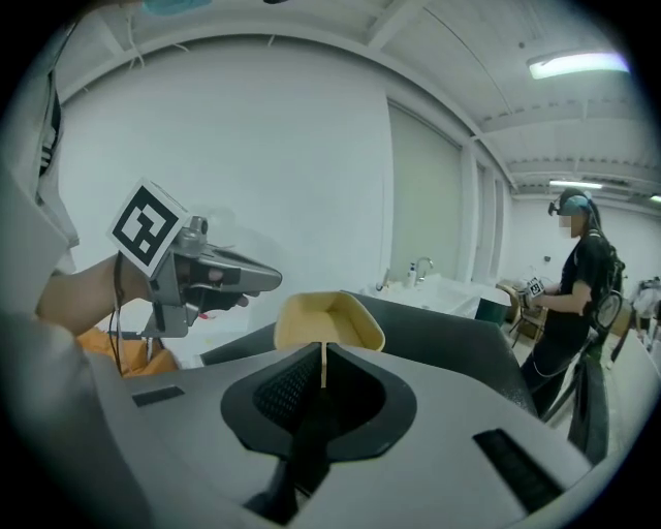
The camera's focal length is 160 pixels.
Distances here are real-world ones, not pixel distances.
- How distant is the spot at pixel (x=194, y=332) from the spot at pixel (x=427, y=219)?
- about 193.1 cm
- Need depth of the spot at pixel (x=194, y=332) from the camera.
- about 47.7 cm
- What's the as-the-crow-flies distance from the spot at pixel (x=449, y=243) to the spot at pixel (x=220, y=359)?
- about 229.0 cm
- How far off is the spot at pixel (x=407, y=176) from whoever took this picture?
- about 119.3 cm
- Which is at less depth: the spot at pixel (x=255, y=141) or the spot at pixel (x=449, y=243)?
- the spot at pixel (x=255, y=141)
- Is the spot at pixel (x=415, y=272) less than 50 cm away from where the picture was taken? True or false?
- false
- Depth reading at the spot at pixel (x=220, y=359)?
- about 15.8 cm
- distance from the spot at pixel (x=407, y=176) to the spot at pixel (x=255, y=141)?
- about 123.2 cm
